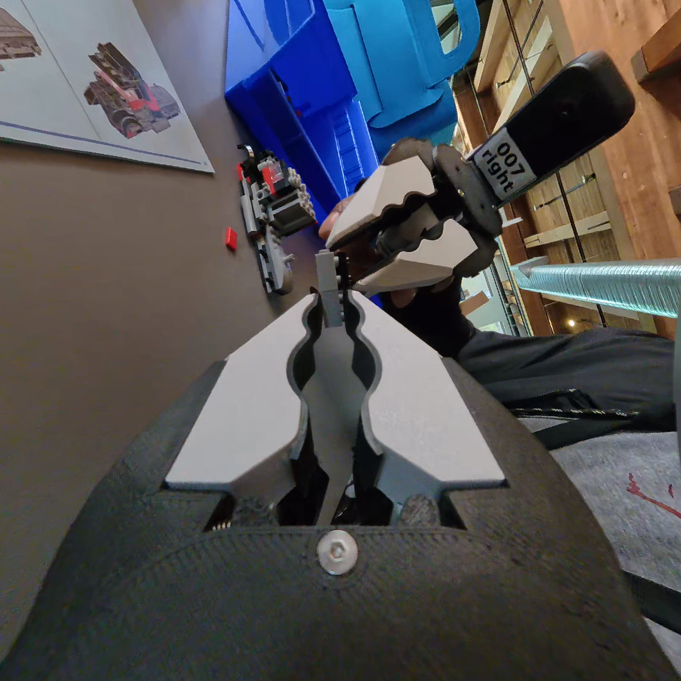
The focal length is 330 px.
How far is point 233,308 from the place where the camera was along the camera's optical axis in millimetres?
210

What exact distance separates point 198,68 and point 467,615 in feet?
1.196

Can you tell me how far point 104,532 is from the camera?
0.057 m

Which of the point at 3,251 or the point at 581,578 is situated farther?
the point at 3,251

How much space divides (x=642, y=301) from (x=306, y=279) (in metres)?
3.588

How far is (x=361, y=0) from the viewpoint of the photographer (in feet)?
1.851

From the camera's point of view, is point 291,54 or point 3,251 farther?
point 291,54

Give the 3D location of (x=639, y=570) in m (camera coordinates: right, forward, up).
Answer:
(0.187, 0.214, -0.142)

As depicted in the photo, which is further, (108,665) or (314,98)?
(314,98)

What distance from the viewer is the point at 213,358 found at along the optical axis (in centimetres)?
17.9

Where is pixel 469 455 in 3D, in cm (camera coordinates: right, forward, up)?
(2.7, 7.0, -2.4)

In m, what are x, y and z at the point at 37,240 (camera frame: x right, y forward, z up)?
(-0.106, 0.113, 0.036)

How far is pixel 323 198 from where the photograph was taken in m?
0.387

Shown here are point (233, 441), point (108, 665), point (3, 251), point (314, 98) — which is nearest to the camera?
point (108, 665)

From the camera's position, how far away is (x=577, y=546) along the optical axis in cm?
5.6

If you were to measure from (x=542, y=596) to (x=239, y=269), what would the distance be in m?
0.227

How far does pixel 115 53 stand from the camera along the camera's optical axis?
0.570ft

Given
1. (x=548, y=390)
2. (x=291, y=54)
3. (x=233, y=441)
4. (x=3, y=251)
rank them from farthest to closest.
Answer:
(x=291, y=54), (x=548, y=390), (x=3, y=251), (x=233, y=441)

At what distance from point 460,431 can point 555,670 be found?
3.9cm

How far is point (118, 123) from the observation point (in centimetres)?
16.1

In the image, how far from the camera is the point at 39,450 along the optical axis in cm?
9.7

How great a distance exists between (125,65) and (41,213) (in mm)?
126
